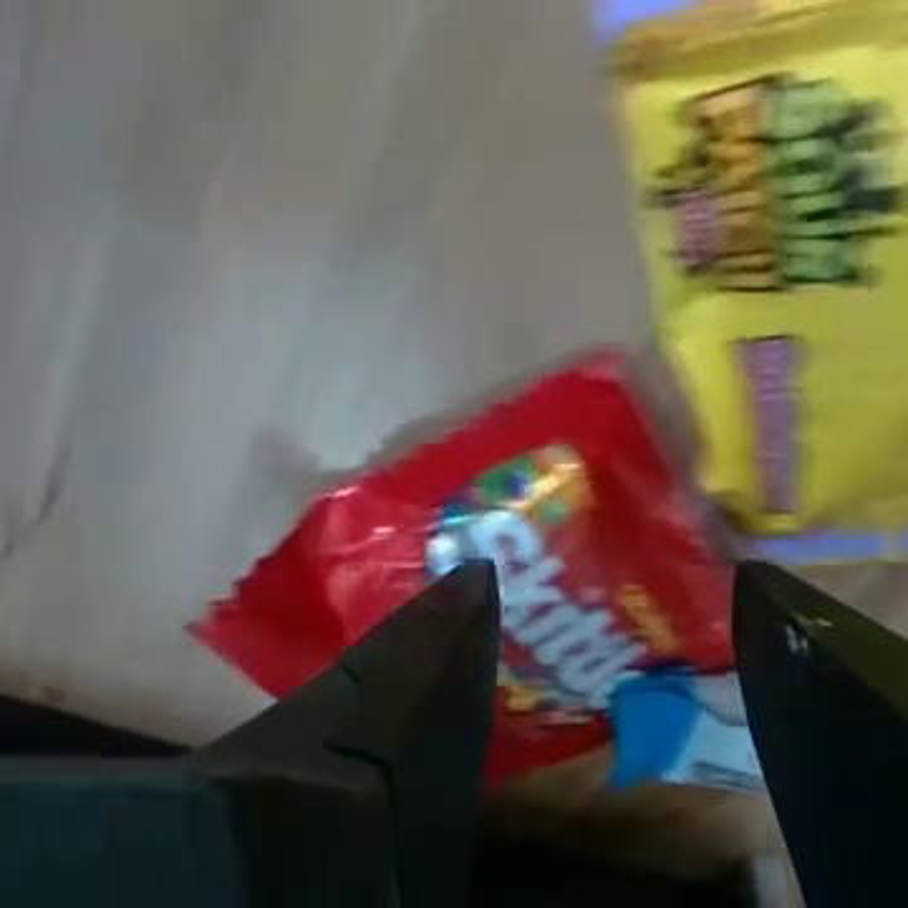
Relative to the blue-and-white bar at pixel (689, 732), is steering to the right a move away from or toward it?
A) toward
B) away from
A
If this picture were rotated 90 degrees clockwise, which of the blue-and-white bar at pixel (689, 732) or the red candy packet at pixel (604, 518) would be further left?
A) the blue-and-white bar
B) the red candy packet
A
